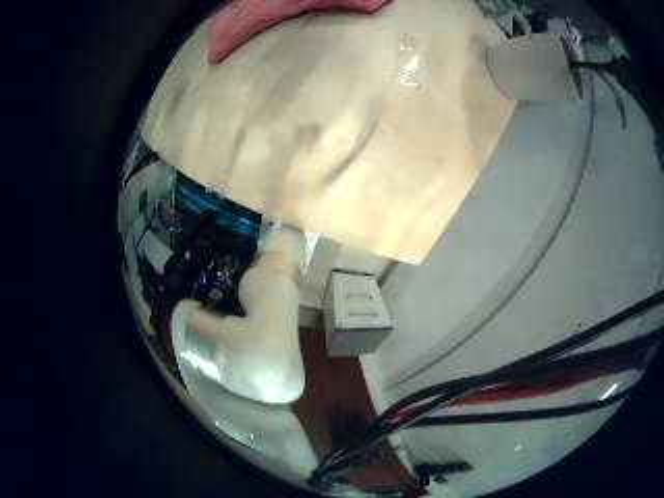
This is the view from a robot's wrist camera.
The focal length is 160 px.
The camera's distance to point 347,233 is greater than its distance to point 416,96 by 3.0 inches.
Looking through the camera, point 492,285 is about 24.7 inches away.
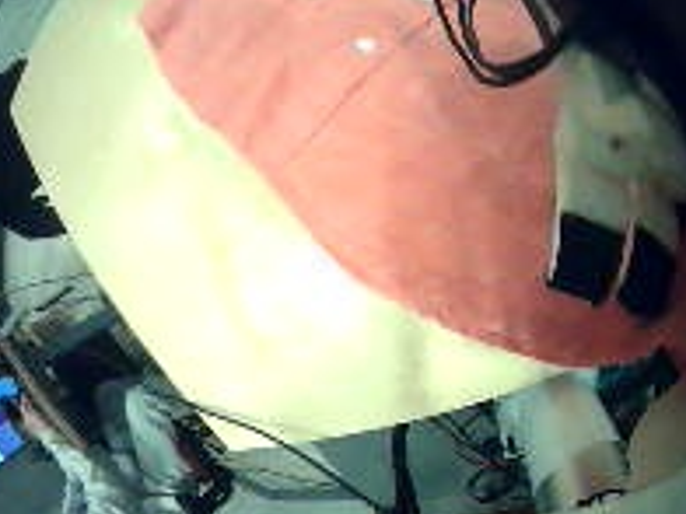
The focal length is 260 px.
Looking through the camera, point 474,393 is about 8.6 inches away.
